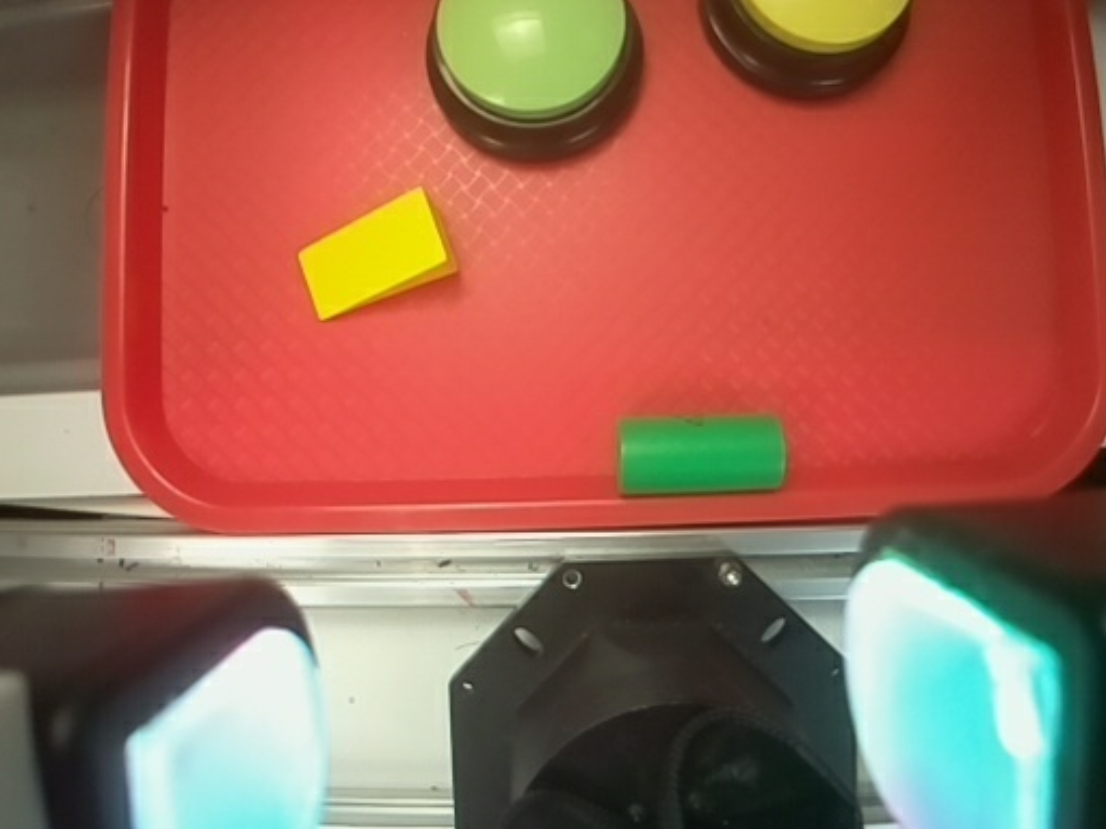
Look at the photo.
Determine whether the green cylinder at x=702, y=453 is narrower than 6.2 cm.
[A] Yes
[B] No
[A]
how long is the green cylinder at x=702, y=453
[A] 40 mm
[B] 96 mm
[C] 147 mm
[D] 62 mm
[D]
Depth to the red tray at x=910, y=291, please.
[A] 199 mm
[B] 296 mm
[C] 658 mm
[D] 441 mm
[B]
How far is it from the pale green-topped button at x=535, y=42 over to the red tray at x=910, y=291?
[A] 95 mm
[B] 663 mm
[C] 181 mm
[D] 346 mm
[C]
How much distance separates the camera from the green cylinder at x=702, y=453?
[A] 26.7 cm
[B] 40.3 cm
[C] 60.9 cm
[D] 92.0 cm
[A]
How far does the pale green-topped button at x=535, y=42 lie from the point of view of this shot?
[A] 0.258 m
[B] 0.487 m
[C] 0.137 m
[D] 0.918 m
[A]
